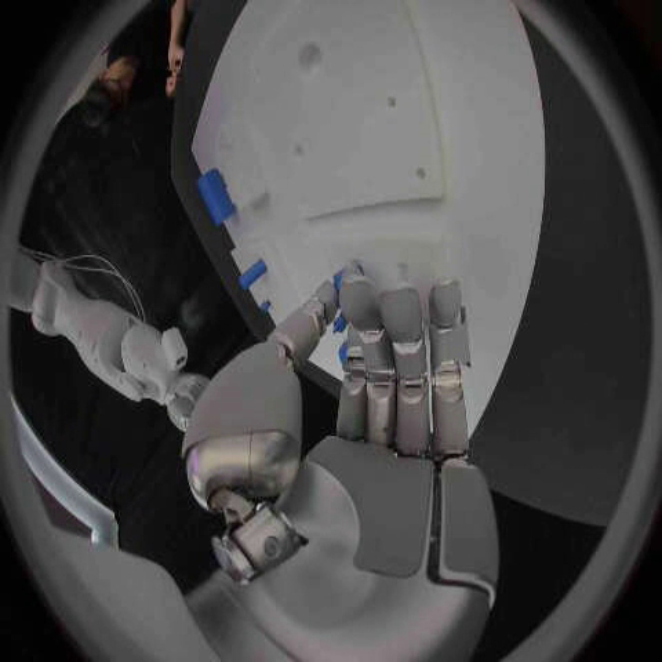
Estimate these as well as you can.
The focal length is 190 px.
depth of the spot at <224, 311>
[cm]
59.0 centimetres.
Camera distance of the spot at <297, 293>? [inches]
8.8 inches.
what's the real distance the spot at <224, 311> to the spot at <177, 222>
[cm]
28.5 centimetres.
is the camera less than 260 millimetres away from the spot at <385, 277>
Yes.
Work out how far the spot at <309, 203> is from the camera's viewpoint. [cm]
12.7 centimetres.
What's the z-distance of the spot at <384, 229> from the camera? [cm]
10.9 centimetres.
